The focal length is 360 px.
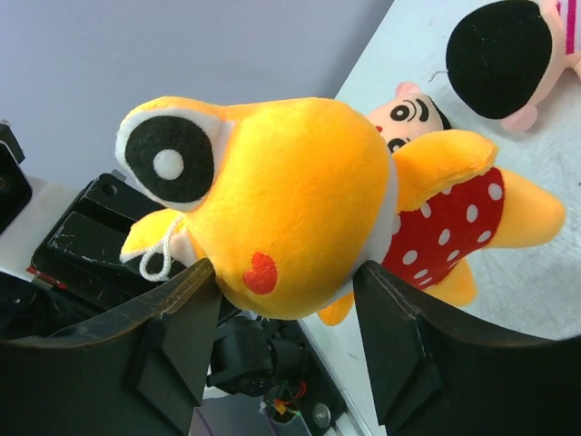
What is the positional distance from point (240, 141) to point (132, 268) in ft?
0.265

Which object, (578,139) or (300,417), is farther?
(300,417)

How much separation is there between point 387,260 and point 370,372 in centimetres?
5.3

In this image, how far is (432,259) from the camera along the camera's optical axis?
0.572 ft

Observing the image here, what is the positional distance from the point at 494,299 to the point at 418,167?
0.908 ft

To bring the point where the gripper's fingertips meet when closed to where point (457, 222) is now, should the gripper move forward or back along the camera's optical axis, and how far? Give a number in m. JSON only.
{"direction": "forward", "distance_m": 0.021}

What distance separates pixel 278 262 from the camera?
0.117 metres

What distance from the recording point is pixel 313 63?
59.2 cm

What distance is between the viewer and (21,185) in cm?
18.1

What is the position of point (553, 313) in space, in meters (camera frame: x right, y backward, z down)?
(0.237, -0.316, 0.087)

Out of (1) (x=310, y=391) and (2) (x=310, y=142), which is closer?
(2) (x=310, y=142)

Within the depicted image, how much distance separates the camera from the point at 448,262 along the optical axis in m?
0.183

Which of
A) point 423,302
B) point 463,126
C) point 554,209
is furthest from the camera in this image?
point 463,126

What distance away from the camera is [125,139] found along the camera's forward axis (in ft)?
0.363

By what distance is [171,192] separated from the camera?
4.63 inches

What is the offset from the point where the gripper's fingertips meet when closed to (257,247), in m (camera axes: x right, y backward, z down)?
(-0.007, 0.032, -0.009)

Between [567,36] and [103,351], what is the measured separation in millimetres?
408

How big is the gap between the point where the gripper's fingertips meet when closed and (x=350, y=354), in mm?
364

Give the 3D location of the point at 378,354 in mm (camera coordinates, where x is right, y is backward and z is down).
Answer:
(29, -114, 44)

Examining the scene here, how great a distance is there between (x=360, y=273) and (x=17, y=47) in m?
0.500

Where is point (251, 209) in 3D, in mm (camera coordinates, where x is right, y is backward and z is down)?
(-12, -115, -2)

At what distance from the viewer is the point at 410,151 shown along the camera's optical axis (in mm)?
152

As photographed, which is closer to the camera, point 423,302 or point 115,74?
point 423,302

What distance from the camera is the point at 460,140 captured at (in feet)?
0.473

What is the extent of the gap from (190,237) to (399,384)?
0.093m

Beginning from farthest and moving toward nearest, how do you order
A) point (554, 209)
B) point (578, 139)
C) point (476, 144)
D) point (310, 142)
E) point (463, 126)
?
point (463, 126) > point (578, 139) > point (554, 209) > point (476, 144) > point (310, 142)

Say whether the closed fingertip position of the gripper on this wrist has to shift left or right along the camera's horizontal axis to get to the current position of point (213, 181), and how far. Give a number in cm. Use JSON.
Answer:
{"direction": "left", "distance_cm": 2.2}
